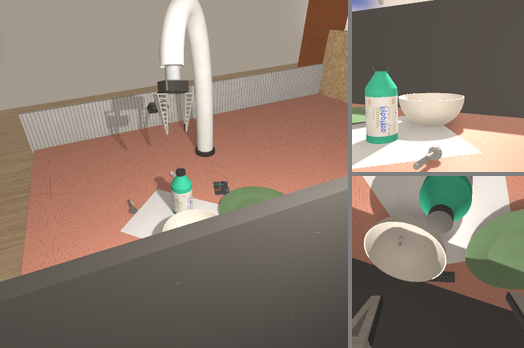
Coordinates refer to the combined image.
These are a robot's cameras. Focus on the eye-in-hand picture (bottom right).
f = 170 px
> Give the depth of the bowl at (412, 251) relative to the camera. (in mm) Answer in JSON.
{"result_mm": 454}
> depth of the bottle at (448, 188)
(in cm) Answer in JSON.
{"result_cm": 19.4}
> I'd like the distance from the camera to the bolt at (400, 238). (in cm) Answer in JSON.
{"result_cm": 41.1}
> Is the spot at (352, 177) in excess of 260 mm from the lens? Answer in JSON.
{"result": true}
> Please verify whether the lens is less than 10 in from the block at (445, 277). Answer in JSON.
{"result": false}
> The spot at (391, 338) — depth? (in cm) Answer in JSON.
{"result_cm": 57.2}
